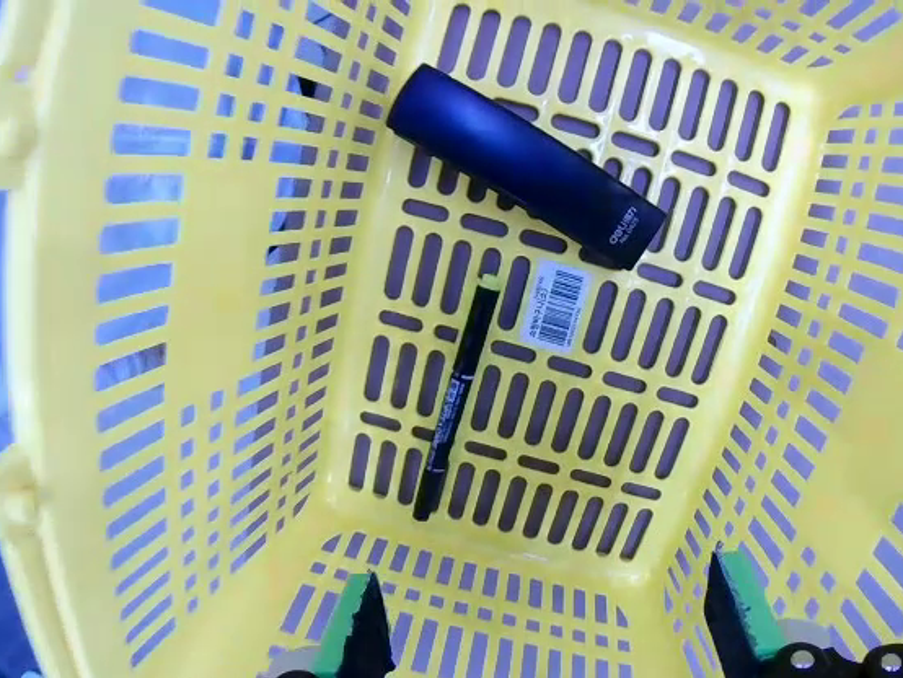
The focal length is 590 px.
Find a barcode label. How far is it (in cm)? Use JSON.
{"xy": [553, 310], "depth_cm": 26.7}
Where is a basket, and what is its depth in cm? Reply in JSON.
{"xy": [245, 268], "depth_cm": 17.5}
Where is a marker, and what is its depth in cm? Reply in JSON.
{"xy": [480, 318], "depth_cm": 26.3}
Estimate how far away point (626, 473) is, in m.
0.295
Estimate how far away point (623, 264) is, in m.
0.224
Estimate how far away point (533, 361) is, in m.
0.277
